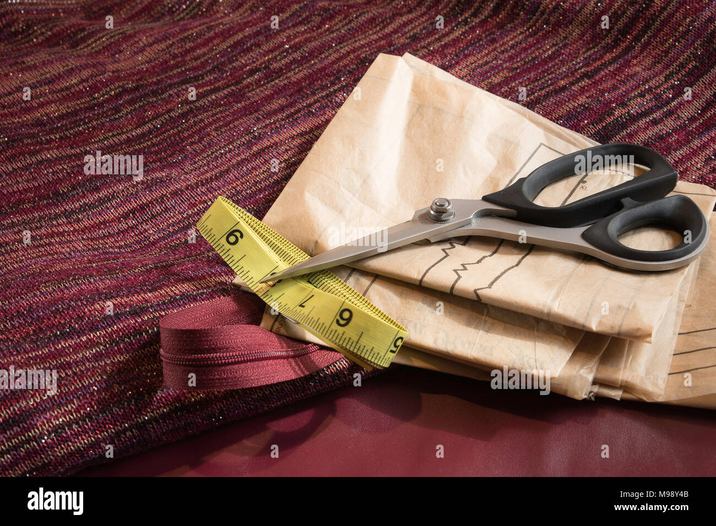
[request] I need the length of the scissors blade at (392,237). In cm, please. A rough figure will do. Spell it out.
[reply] Fourteen centimetres
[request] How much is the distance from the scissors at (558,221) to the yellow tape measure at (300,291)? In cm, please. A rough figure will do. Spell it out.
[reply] Fourteen centimetres
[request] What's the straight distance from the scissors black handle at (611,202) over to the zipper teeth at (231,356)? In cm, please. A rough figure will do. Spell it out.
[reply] Twenty-one centimetres
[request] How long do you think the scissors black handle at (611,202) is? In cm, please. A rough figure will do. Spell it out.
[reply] Twelve centimetres
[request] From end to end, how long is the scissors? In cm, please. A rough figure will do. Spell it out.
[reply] Twenty-three centimetres
